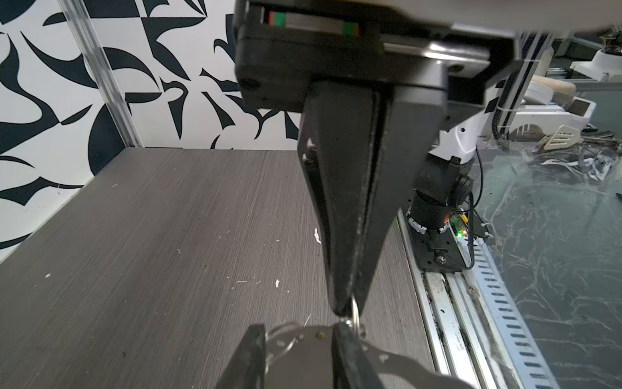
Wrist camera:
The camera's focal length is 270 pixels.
Q1. Need depth of the spot at <156, 141> from the camera. No need to be exact.
A1. 797 millimeters

Q2. Need depth of the spot at <328, 55> from the camera. No need to be exact.
A2. 85 millimeters

Q3. Need depth of the spot at <482, 100> from the camera. No need to be exact.
A3. 112 millimeters

Q4. Need depth of the spot at <51, 67> from the camera. No need to be exact.
A4. 554 millimeters

Q5. Need depth of the spot at <584, 82> from the camera. No need to be exact.
A5. 946 millimeters

Q6. Need depth of the spot at <265, 187> from the camera. No need to be exact.
A6. 597 millimeters

Q7. How far away from the viewer does the spot at <542, 287> sit? No need to be exact.
A7. 411 millimeters

Q8. What's the distance between the spot at <482, 100> and the spot at <584, 82>? No need to be exact.
A8. 1237 millimeters

